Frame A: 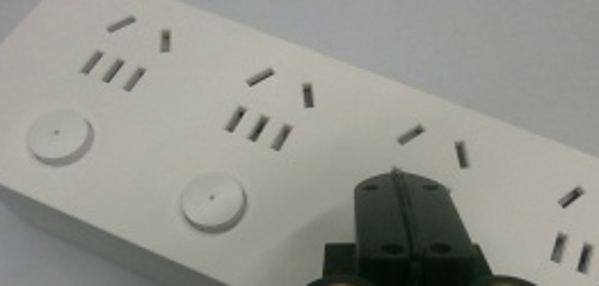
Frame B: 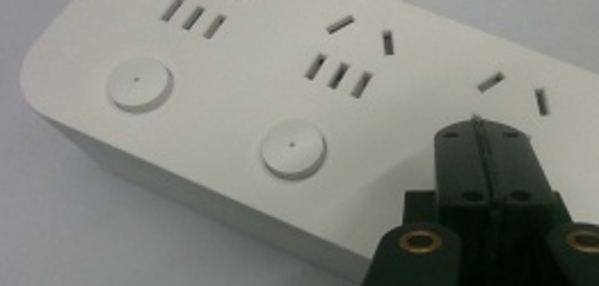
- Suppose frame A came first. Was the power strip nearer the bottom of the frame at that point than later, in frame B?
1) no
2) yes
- 2
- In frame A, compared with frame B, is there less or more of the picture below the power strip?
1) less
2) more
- 1
